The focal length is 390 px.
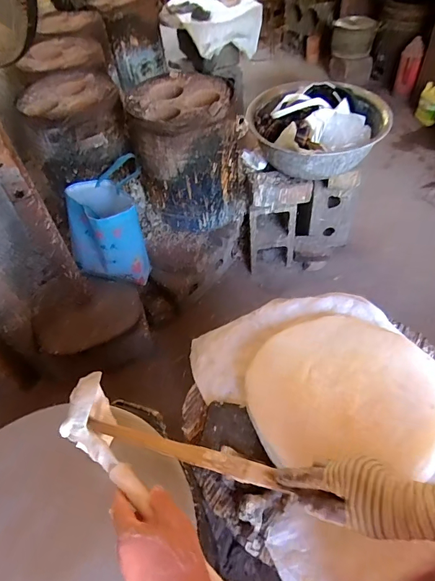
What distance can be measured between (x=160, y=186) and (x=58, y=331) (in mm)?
670

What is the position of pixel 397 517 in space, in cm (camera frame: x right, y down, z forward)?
(18.6, 23.4, 40.4)

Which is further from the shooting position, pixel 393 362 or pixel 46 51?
pixel 46 51

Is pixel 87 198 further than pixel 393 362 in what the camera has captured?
Yes

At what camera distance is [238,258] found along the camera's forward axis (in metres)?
1.903

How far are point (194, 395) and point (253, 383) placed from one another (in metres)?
0.148

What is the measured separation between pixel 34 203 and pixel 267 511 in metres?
1.027

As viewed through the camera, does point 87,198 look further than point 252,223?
No

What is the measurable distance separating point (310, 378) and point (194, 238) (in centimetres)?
93.3

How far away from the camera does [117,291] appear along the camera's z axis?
1569 millimetres

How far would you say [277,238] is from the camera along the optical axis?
1.785 meters

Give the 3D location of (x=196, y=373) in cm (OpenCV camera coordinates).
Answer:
(-4.8, 19.0, 89.5)

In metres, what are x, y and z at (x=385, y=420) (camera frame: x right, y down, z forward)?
(0.322, 0.250, 0.751)

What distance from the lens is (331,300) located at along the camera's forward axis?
0.981 meters

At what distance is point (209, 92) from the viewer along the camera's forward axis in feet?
4.394

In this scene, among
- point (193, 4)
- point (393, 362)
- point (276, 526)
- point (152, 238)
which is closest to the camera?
point (276, 526)

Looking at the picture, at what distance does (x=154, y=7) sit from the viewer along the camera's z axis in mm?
2361

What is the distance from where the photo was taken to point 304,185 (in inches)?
60.78

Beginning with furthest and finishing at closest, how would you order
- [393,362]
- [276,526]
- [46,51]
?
[46,51] > [393,362] > [276,526]

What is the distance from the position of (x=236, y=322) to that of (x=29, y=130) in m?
1.109

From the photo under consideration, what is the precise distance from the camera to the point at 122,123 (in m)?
1.455

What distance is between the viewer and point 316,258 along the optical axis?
6.147 ft

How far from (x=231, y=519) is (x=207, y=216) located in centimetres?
111.1
